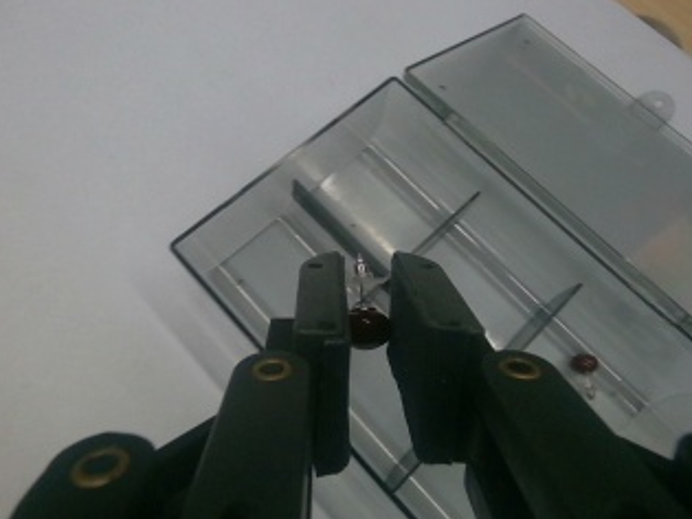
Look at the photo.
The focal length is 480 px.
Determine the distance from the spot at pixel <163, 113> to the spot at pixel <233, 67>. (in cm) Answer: Just about 4.7 cm.
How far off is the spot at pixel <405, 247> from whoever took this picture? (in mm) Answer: Depth: 232 mm.
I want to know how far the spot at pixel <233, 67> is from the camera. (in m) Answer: It's about 0.258 m away.
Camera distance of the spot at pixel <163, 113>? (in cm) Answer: I'd estimate 24.2 cm.
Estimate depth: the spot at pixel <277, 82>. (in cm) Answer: Roughly 25.8 cm from the viewpoint.
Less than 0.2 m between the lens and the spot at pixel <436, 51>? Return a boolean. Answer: False
